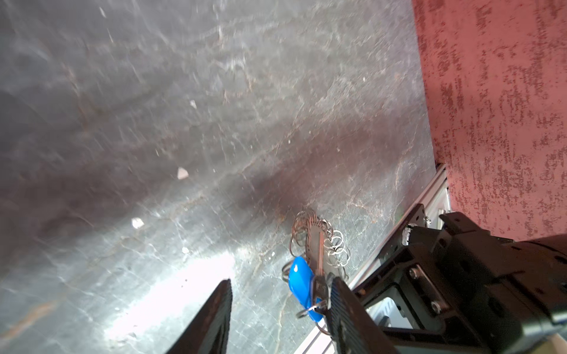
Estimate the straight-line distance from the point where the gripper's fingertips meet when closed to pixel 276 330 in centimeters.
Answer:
17.9

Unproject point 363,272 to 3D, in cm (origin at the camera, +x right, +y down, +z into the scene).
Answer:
(13.8, 15.3, 33.5)

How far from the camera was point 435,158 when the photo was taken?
1.965 ft

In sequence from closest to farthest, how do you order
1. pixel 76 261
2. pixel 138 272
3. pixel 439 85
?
pixel 76 261 → pixel 138 272 → pixel 439 85

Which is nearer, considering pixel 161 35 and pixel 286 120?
pixel 161 35

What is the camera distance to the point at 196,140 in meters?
0.182

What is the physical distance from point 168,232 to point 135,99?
10.3cm

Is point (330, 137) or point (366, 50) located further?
point (366, 50)

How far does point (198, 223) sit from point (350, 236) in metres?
0.232

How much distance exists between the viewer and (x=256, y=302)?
0.215 m

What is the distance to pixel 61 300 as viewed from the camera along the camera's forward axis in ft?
0.428

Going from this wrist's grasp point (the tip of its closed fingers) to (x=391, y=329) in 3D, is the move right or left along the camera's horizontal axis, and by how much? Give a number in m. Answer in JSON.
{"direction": "right", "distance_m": 0.065}

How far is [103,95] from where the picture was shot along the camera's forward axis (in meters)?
0.144

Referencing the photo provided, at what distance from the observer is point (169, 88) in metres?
0.170

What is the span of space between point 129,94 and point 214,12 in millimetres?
111

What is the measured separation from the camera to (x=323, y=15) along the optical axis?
0.937 feet

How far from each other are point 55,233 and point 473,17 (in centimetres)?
75.8

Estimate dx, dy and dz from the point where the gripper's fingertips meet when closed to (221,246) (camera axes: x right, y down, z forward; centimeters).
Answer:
(-5.9, 1.4, 9.9)

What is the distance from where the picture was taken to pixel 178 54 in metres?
0.174

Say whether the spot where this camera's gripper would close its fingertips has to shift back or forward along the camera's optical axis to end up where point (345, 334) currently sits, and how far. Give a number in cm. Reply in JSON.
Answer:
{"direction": "back", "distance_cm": 1.8}

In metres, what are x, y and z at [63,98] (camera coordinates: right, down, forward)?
(-0.145, -0.048, 0.132)

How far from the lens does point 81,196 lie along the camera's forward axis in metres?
0.137

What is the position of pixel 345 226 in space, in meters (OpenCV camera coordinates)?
(0.100, 0.074, 0.309)

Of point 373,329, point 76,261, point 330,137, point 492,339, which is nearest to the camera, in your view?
point 373,329

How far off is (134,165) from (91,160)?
0.080ft

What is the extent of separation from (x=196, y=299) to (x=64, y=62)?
195 millimetres

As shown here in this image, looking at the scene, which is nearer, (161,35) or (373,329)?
(373,329)
